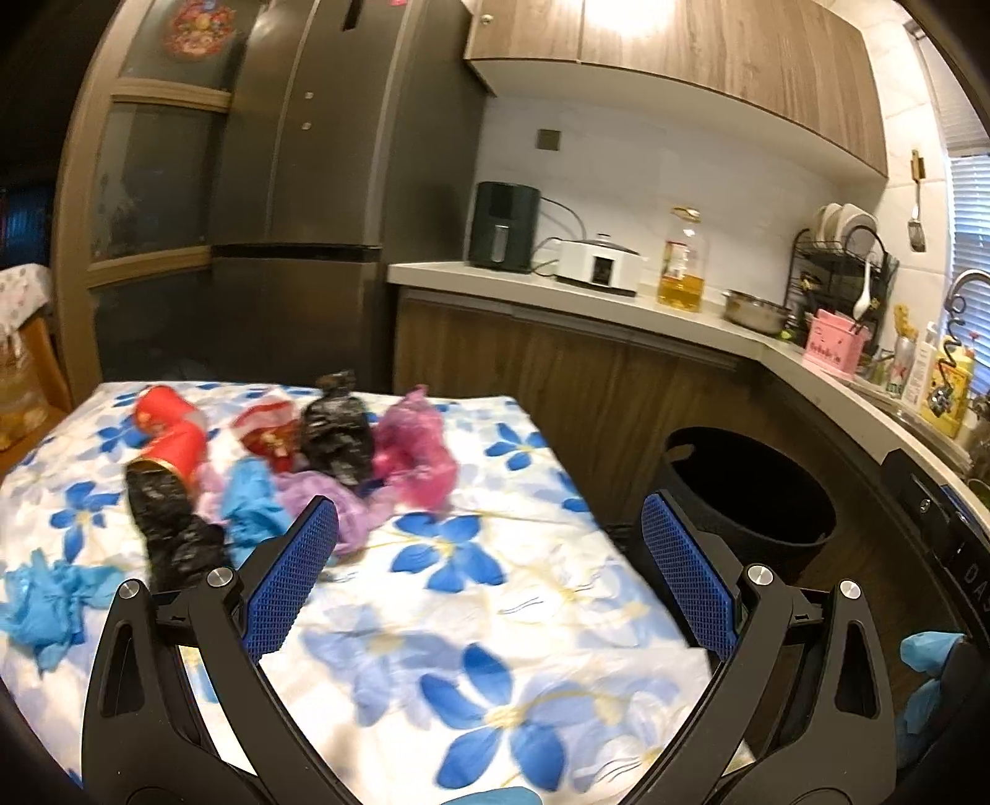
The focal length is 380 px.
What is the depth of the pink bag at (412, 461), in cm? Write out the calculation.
Actual size ≈ 10.1 cm
Opposite edges: (395, 403), (428, 510)
Size in pixels = sqrt((428 - 395)^2 + (510 - 403)^2) = 112 px
Distance = focal length * actual size / size in pixels = 380 * 10.1 / 112 = 34.3 cm
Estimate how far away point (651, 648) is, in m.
0.208
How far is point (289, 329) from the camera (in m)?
0.969
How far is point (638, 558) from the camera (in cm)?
34.3
